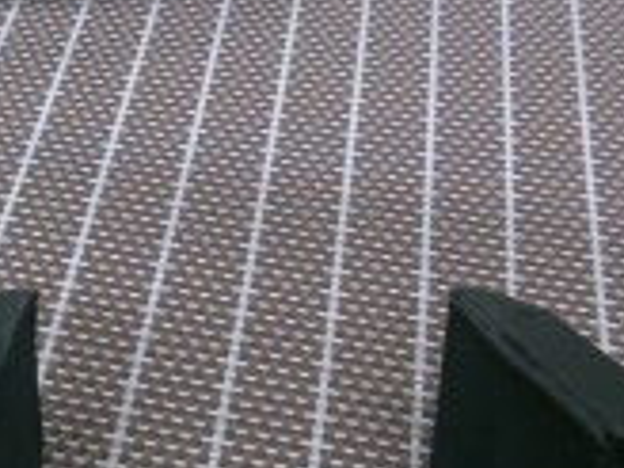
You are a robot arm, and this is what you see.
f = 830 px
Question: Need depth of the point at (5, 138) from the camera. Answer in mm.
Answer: 133 mm

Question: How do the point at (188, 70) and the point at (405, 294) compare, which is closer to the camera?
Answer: the point at (405, 294)

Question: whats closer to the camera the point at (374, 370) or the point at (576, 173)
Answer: the point at (374, 370)

